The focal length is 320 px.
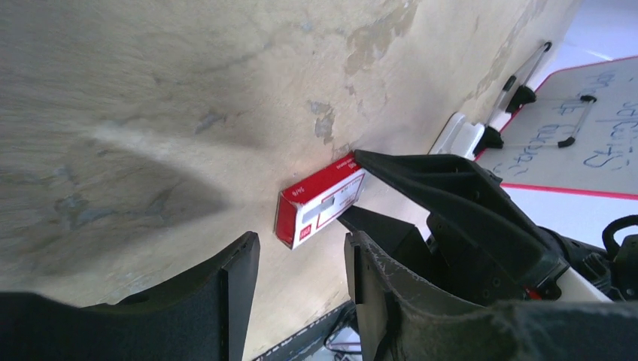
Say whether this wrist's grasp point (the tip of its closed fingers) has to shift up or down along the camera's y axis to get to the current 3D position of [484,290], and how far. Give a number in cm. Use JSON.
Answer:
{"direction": "down", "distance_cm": 3.7}

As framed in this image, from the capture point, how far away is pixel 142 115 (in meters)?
0.095

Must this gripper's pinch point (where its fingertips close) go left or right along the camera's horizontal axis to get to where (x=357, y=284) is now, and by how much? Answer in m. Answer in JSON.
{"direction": "right", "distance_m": 0.021}

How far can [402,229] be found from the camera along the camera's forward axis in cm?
23.4

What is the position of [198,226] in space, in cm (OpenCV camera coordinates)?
(-5.6, 1.9, 14.4)

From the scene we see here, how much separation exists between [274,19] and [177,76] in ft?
0.126

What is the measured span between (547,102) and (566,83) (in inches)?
3.01

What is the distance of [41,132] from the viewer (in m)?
0.078

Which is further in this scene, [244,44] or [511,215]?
[511,215]

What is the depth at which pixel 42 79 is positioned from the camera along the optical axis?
7.2 cm

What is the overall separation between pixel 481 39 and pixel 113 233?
315mm

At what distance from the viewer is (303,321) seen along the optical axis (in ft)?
1.396

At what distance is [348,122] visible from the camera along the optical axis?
193 millimetres

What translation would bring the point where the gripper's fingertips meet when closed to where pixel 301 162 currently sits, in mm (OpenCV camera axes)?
(-5, -37, 30)

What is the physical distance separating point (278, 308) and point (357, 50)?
9.77 inches

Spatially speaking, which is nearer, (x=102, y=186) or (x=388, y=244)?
(x=102, y=186)

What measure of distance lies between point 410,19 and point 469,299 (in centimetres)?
16.7

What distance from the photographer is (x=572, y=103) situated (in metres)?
0.588

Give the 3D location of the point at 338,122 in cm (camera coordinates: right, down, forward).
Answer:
(0.8, -3.5, 18.4)

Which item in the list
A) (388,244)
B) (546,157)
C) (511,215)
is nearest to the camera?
(511,215)

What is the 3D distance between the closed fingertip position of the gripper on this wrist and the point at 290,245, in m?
0.055

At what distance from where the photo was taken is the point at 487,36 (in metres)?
0.296

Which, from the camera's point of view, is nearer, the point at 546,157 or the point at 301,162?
the point at 301,162

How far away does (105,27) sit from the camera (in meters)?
0.075

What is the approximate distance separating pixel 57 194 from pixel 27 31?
0.144 ft

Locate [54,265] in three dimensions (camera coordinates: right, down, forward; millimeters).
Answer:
(-86, 26, 102)

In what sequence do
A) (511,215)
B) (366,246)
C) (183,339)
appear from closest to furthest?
(183,339), (366,246), (511,215)
